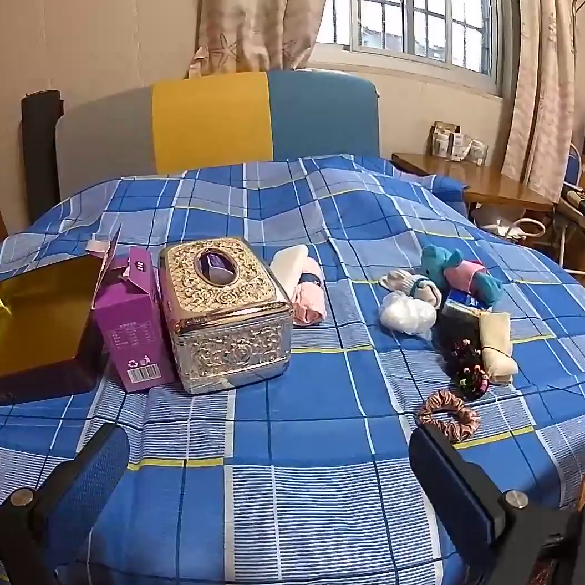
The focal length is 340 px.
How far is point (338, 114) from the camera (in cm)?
97.4
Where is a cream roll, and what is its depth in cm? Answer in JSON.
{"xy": [497, 347], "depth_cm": 37.2}
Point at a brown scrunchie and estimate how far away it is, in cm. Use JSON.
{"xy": [448, 414], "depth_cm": 32.7}
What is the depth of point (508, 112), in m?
1.174
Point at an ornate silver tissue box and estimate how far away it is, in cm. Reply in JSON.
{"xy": [229, 314], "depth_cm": 31.1}
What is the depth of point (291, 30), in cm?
86.8
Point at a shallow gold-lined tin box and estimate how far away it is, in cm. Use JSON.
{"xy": [20, 325], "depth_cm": 48.0}
